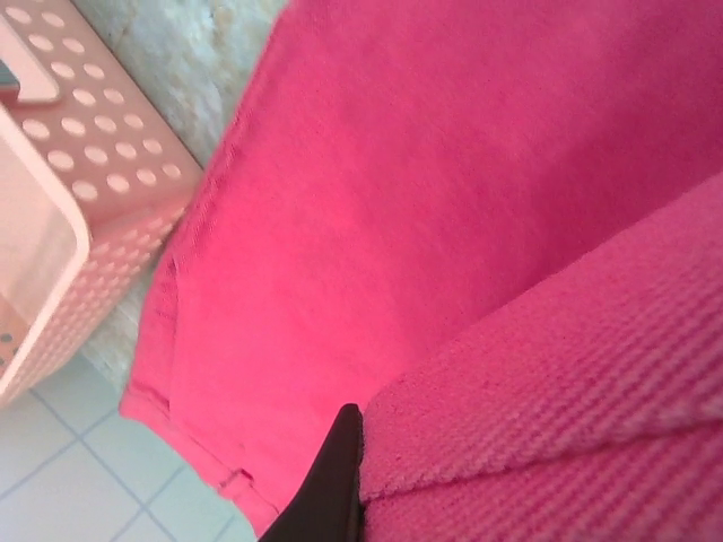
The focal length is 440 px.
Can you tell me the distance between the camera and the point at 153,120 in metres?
0.221

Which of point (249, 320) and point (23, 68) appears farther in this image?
point (249, 320)

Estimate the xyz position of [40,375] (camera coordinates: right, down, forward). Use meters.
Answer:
(-0.244, 0.076, 0.334)

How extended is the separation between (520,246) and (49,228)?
310 mm

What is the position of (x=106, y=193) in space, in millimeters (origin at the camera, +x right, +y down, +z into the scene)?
(-103, -33, 179)

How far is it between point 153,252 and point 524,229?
0.667 ft

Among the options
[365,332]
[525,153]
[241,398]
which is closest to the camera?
[525,153]

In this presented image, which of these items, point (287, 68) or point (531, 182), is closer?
point (531, 182)

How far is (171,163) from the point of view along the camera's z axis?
216 mm

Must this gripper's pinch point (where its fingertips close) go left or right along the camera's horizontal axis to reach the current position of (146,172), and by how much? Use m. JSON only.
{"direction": "left", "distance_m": 0.100}

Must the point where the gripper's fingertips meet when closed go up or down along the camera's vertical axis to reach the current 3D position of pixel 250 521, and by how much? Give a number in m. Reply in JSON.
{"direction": "down", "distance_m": 0.161}

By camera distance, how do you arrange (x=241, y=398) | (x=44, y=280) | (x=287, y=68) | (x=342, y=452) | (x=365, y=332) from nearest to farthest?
1. (x=342, y=452)
2. (x=287, y=68)
3. (x=365, y=332)
4. (x=241, y=398)
5. (x=44, y=280)

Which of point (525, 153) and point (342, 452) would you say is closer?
point (342, 452)

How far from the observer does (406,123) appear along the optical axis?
0.179m

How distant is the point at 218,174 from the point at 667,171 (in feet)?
0.616

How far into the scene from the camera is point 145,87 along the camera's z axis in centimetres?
22.7

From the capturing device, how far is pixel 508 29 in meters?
0.152

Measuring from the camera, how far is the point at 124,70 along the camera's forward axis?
22.7cm

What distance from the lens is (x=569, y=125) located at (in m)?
0.156

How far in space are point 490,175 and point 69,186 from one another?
0.531 feet

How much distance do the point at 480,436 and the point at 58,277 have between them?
1.192 ft

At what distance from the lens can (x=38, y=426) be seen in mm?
375

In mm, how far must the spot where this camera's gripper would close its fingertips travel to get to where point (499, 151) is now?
121

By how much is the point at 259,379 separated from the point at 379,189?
150 mm

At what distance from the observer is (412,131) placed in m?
0.179

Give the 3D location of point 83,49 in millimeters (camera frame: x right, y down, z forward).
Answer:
(-133, -108, 210)

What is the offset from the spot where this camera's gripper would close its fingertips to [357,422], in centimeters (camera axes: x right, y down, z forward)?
(-0.2, -0.5, -1.3)
